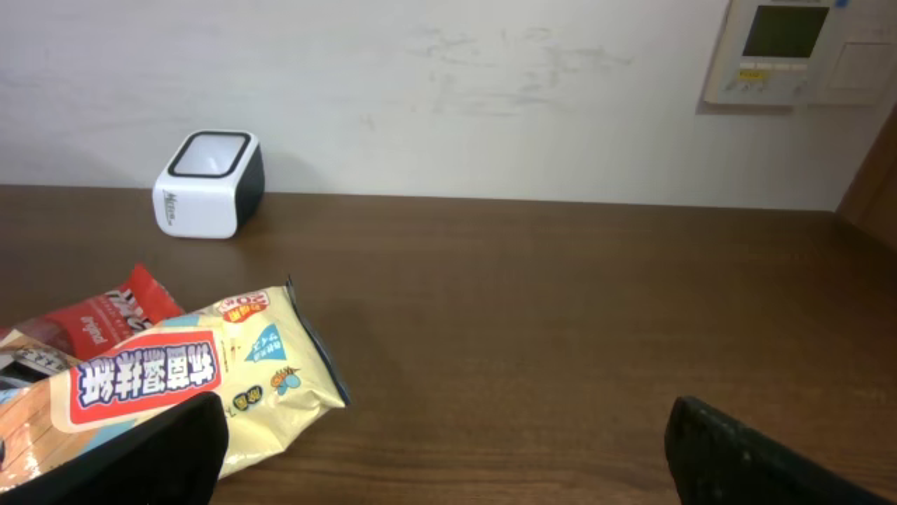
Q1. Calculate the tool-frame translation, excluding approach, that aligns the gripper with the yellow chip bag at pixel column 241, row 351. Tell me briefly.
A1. Go 130 mm left and 107 mm down.

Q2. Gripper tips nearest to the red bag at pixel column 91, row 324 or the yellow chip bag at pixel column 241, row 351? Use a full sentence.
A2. When the red bag at pixel column 91, row 324 and the yellow chip bag at pixel column 241, row 351 are compared by distance to the fingertips, the closer is the yellow chip bag.

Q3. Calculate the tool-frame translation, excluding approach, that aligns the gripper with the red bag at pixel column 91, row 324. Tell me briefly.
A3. The gripper should go 250 mm left and 108 mm down.

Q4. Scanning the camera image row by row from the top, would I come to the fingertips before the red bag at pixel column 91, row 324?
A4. No.

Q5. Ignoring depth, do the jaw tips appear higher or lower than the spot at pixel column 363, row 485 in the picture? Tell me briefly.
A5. The jaw tips are higher in the picture.

